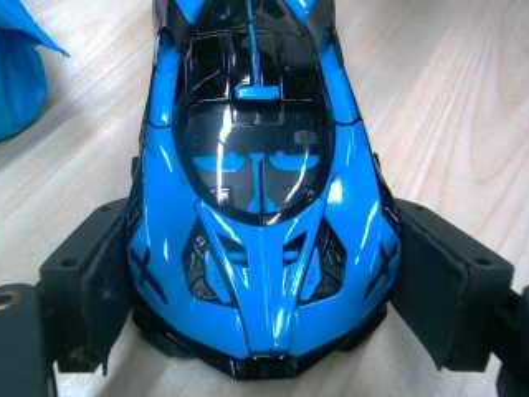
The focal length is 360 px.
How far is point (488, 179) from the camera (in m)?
0.123
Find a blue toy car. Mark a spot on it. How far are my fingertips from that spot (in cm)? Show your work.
Where the fingertips would meet: at (254, 222), depth: about 11.4 cm
Blue toy car: at (263, 219), depth: about 7.9 cm
Ahead = object depth - fingertip depth = 7.9 - 11.4 = -3.5 cm
Right of the fingertips: about -0.1 cm
Down from the fingertips: about -0.3 cm
Total distance = sqrt(ahead^2 + right^2 + down^2) = sqrt((-3.5)^2 + (-0.1)^2 + (-0.3)^2) = 3.5 cm
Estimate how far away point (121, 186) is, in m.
0.120
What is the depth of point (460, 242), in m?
0.068
